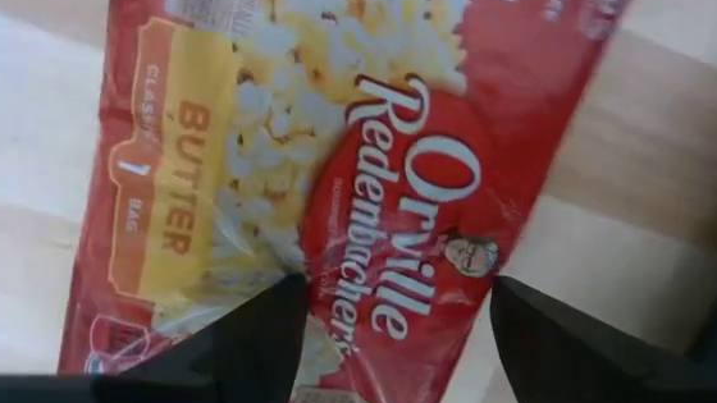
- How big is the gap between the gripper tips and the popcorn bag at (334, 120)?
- About 50 mm from the popcorn bag at (334, 120).
